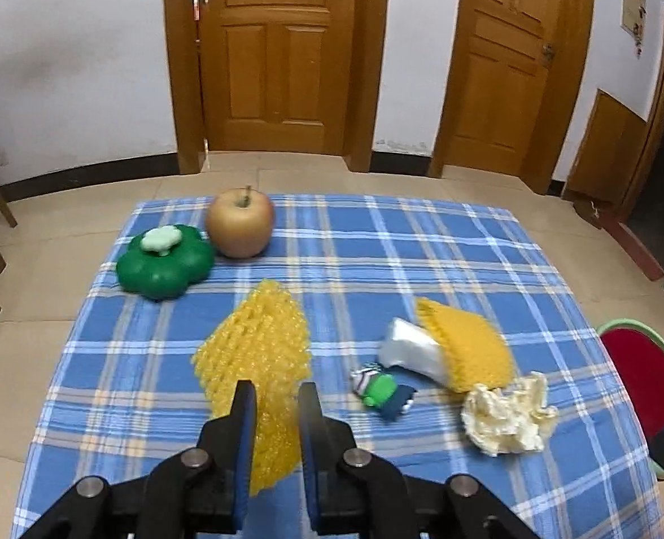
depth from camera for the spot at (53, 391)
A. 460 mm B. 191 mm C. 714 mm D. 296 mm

B. 191 mm

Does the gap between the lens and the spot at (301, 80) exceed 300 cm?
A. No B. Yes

A. No

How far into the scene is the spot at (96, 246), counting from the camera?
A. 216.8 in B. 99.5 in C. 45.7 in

C. 45.7 in

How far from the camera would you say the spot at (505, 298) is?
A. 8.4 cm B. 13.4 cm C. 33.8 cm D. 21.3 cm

C. 33.8 cm

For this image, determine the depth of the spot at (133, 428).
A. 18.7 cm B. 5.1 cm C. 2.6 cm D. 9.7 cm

A. 18.7 cm

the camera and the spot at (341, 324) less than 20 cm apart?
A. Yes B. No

B. No

